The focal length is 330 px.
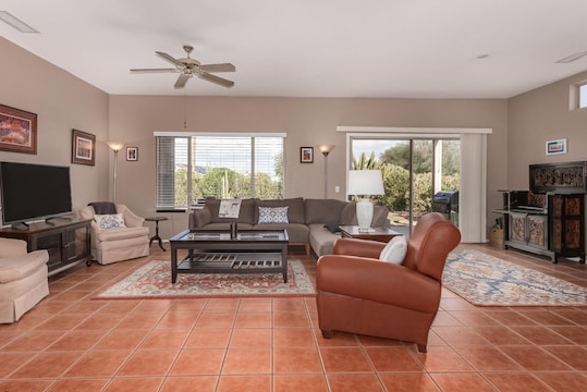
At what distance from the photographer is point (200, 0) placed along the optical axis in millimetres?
2915

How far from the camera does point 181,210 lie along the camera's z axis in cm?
628

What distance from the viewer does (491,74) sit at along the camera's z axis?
5029 mm

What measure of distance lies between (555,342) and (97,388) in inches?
124

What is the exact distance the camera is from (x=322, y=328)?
2.52 metres

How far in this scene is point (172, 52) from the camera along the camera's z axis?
13.6 ft

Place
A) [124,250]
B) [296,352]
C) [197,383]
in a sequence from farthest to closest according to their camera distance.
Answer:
[124,250]
[296,352]
[197,383]

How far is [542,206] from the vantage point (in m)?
5.62

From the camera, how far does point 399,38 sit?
3.74m

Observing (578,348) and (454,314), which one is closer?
(578,348)

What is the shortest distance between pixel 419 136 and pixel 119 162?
19.3 ft

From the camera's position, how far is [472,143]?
6.49 m

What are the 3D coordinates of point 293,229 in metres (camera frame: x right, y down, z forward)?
(-0.01, 0.53, 5.30)

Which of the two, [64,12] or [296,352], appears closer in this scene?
[296,352]

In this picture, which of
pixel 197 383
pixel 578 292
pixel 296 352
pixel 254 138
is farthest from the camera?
pixel 254 138

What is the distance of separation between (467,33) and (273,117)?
3.54m

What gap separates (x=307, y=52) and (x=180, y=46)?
160cm

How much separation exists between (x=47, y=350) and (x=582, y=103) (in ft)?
23.7

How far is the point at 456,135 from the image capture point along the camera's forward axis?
655cm

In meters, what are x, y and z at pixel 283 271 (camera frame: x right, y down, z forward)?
(-0.12, 0.87, 3.80)

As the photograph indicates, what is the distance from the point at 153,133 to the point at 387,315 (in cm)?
547

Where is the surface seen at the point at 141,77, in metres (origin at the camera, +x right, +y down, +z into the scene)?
(-2.45, -1.90, 5.11)

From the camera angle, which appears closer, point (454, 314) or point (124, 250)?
point (454, 314)
